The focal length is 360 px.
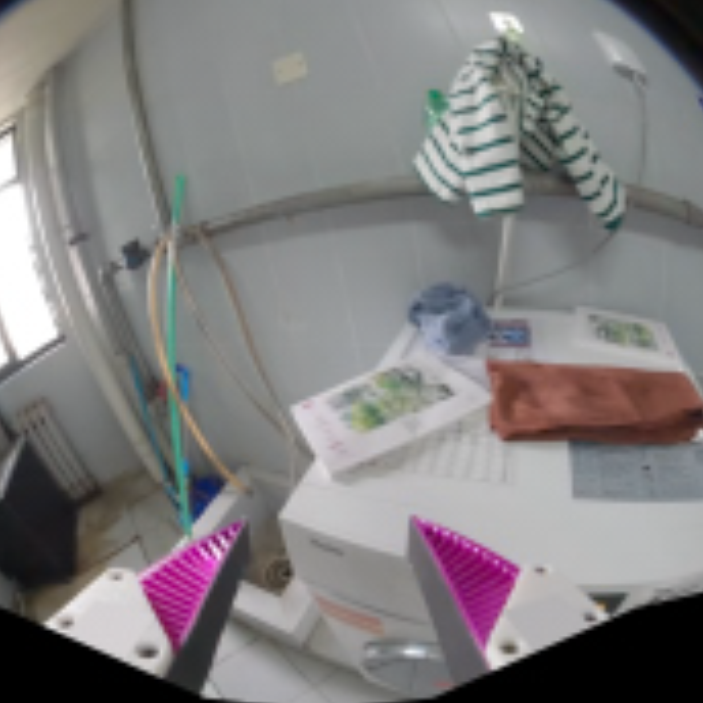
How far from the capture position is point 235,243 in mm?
953

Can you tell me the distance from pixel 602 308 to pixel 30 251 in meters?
2.586

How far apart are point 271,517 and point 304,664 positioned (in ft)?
2.189

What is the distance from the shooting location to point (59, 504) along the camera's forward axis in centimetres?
139.0

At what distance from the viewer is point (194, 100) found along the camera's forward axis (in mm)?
767

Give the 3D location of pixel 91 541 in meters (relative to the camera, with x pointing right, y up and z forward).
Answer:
(-1.405, -1.009, 1.347)

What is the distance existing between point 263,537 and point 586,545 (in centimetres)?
129.1

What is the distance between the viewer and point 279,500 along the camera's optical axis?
4.361 feet

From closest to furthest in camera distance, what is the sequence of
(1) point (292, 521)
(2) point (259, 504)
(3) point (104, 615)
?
(3) point (104, 615) < (1) point (292, 521) < (2) point (259, 504)

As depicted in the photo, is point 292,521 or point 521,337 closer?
point 292,521

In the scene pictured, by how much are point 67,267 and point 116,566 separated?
1501 millimetres

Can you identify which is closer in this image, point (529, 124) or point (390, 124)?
point (529, 124)

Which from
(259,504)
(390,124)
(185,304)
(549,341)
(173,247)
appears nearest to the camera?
(549,341)

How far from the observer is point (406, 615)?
1.039ft

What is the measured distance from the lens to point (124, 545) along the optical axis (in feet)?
4.376

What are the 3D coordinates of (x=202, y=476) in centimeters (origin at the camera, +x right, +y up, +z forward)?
(-74.6, -61.9, 161.1)

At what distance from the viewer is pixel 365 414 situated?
0.449 m

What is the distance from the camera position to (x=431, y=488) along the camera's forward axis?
0.335m

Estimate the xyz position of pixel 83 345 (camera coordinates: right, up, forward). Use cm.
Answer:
(-134.0, 6.8, 143.7)

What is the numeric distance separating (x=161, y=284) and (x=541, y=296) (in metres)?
1.213

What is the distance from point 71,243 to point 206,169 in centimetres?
93.6

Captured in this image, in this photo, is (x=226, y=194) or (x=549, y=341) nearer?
(x=549, y=341)

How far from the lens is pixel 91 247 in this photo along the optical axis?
1302 millimetres
